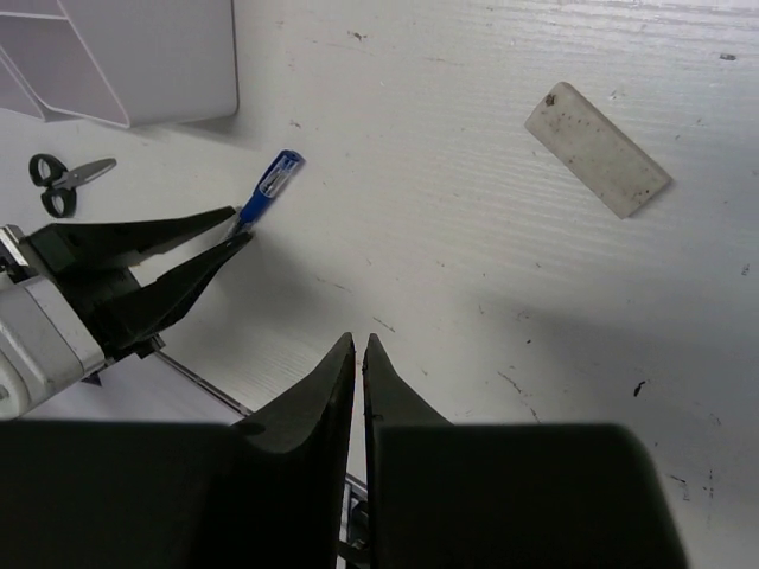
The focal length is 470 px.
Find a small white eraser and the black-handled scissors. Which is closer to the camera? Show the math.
Small white eraser: at (571, 127), depth ≈ 17.4 cm
Black-handled scissors: at (49, 174), depth ≈ 46.9 cm
Depths: 17.4 < 46.9
Closer to the camera: small white eraser
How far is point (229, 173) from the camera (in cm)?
31.0
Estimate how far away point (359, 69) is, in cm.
22.8
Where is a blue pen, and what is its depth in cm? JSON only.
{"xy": [282, 168], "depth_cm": 27.3}
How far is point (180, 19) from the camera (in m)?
0.235
